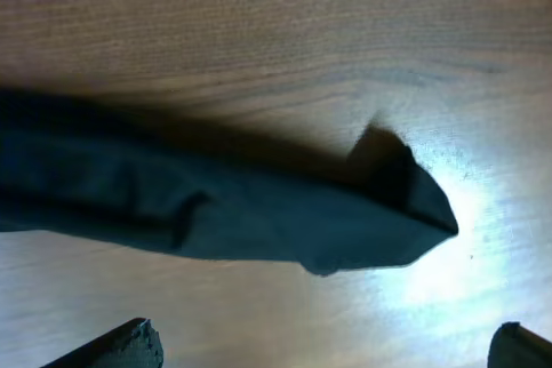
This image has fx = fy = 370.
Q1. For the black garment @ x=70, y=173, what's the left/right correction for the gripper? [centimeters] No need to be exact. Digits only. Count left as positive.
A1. 15

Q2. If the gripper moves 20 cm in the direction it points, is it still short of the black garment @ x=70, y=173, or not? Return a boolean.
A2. false

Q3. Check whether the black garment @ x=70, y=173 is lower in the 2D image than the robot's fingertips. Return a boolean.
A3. false

